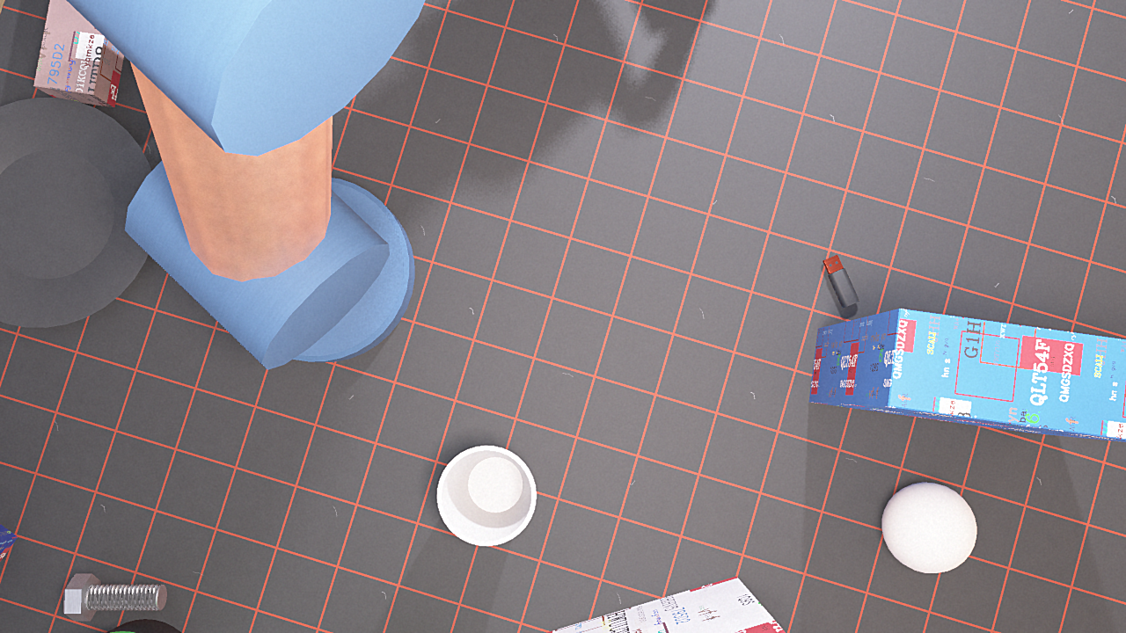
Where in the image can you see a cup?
(486, 495)

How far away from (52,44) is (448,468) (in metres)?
0.46

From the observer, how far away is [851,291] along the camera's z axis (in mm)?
785

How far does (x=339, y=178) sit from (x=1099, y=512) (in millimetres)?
646

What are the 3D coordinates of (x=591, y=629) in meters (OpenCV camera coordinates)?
(0.021, 0.234, 0.747)

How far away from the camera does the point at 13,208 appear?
80.2cm

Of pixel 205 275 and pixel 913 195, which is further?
pixel 913 195

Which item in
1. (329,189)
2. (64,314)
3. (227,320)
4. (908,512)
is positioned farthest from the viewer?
(64,314)

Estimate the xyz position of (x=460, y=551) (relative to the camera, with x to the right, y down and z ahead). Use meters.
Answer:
(-0.080, 0.184, 0.783)

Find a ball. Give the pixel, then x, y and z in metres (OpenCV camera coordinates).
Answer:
[929, 527], at (0.263, 0.152, 0.717)

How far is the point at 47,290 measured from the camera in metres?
0.79

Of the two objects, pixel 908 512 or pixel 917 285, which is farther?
pixel 917 285

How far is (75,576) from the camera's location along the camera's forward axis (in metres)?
0.77

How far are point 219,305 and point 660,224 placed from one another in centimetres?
35.5

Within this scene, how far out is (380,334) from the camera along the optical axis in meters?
0.77

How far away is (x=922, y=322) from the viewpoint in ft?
1.95

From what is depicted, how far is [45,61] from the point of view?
77.7 cm

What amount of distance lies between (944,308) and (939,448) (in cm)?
11.1

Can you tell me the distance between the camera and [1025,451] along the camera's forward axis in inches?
30.89
